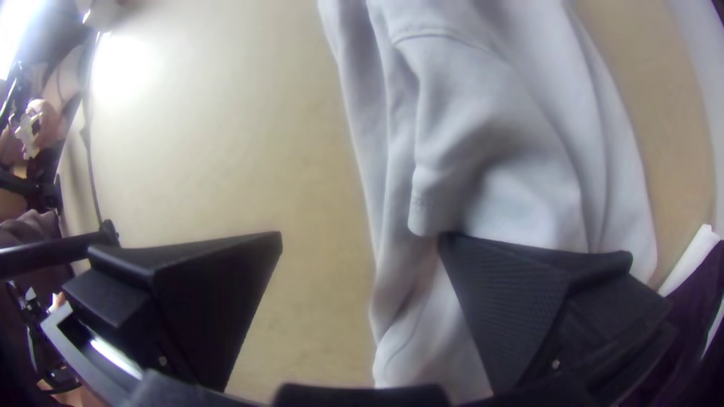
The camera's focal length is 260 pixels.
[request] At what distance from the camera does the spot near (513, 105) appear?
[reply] 9.2 centimeters
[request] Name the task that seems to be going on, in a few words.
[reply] Handling or folding a garment
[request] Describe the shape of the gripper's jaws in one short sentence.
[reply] The jaws are wedge-shaped, tapering towards their tips.
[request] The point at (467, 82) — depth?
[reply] 9.5 centimeters
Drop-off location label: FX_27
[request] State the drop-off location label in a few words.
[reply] FX_27
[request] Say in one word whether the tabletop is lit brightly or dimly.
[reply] Brightly
